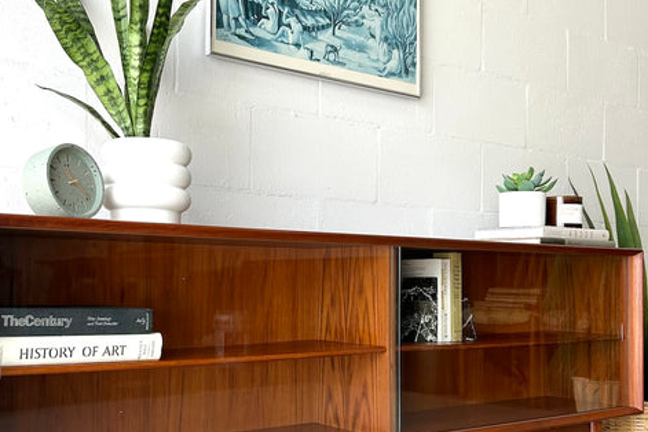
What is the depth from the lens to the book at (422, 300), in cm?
208.6
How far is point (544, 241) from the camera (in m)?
2.502
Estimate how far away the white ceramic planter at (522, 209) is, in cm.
248.6
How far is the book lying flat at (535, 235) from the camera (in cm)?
245.9
